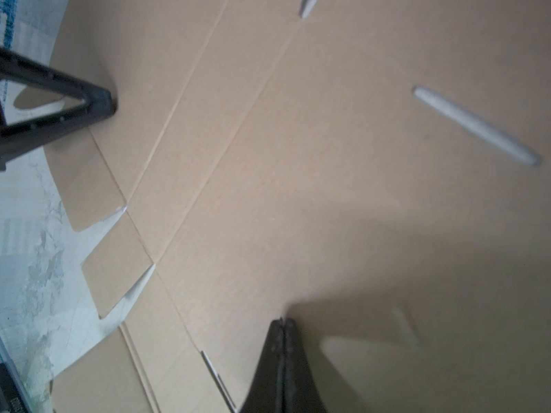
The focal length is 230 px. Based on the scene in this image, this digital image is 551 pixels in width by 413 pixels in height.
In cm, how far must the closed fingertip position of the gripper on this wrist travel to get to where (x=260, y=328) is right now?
1.3

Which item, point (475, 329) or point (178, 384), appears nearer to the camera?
point (475, 329)

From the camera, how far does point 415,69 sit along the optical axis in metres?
0.076

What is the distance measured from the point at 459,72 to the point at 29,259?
406 mm

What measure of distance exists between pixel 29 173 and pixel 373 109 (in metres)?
0.387

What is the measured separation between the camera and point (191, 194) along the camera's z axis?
0.129m

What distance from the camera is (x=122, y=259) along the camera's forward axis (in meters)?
0.164

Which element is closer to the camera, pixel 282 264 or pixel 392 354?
pixel 392 354

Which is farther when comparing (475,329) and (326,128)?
(326,128)

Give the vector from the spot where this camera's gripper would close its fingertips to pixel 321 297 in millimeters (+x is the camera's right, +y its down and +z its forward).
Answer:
(16, -16, -4)

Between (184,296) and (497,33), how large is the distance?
0.161 metres

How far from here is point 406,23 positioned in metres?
0.078

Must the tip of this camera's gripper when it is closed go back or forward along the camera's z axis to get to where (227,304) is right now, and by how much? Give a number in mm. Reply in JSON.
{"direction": "forward", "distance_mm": 19}

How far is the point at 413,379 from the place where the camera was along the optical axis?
75 mm

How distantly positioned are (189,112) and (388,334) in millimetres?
137

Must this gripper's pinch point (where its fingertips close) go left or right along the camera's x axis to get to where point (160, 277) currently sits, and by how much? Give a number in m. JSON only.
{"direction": "left", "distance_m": 0.070}

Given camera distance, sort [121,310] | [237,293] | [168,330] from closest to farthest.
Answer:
[237,293], [168,330], [121,310]

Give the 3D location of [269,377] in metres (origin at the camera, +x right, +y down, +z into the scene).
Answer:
(-0.001, 0.045, 0.066)

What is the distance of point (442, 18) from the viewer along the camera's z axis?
7.3 centimetres

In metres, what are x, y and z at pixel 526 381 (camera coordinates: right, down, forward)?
(0.068, 0.044, 0.061)

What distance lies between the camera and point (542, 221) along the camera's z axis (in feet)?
0.196

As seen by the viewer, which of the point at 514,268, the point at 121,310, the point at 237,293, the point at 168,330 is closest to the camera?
the point at 514,268

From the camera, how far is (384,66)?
0.081m

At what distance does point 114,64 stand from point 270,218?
0.586 feet

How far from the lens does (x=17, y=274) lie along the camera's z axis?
295 millimetres

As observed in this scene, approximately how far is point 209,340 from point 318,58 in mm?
133

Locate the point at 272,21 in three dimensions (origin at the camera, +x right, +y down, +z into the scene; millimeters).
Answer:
(-1, -80, 106)
